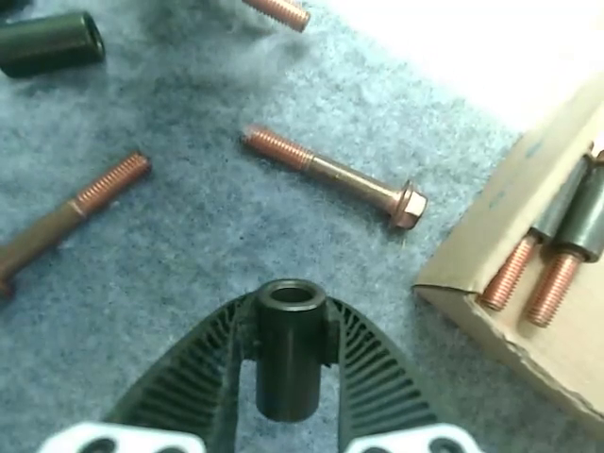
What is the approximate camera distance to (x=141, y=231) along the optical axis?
6.28 inches

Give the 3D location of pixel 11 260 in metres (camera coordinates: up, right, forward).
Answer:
(-0.011, -0.103, 0.145)

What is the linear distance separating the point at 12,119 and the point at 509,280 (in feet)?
0.641

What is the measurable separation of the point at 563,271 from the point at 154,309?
0.154 metres

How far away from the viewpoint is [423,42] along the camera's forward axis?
0.179 metres

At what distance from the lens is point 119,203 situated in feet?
0.525

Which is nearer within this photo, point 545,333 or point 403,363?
point 403,363

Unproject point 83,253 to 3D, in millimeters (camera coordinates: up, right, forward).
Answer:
(-10, -84, 157)

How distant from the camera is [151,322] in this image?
15.6cm

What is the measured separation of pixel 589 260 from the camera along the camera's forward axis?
0.162 meters

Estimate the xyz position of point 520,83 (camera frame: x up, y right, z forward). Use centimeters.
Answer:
(6.1, 8.8, 18.1)

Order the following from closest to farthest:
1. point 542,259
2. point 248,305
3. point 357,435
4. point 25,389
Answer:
point 357,435 → point 248,305 → point 25,389 → point 542,259

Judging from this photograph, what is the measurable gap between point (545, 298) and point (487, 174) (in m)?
0.053

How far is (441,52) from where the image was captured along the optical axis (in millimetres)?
179

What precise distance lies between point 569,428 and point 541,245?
0.072 meters

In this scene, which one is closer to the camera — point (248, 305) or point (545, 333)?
point (248, 305)

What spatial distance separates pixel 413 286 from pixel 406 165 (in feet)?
0.159

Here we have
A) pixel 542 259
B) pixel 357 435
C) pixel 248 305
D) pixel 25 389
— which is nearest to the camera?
pixel 357 435

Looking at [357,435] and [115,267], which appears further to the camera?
[115,267]

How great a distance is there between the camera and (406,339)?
16.4 centimetres

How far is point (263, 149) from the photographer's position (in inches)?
6.42

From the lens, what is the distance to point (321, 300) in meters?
0.118
